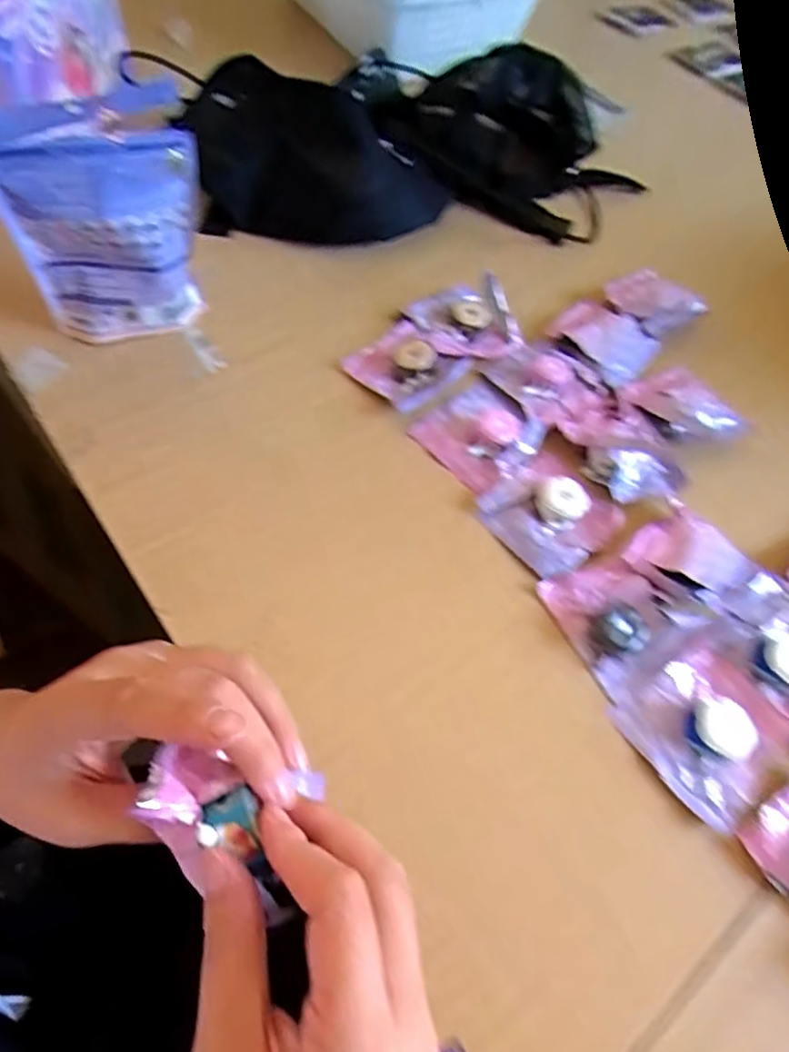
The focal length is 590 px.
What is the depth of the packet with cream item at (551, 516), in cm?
43.4
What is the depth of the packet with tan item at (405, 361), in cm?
48.9
